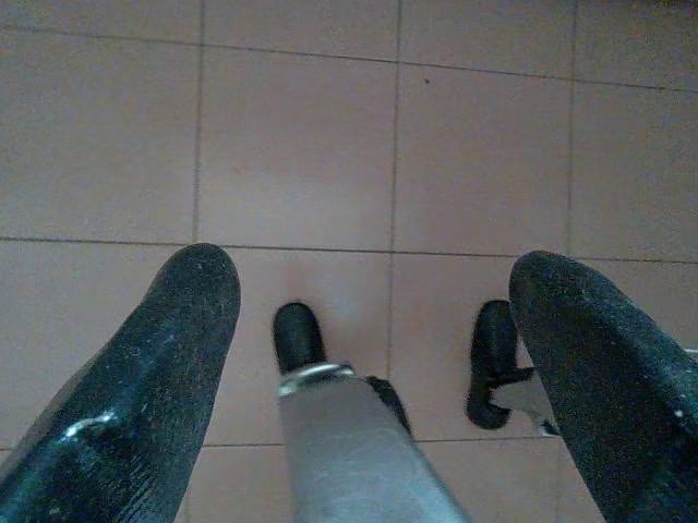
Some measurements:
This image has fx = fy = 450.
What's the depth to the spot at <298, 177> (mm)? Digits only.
652

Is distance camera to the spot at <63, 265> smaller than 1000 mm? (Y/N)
Y

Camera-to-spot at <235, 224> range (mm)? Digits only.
642

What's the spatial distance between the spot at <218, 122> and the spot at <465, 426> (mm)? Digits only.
594

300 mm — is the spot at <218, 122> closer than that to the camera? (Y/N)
N

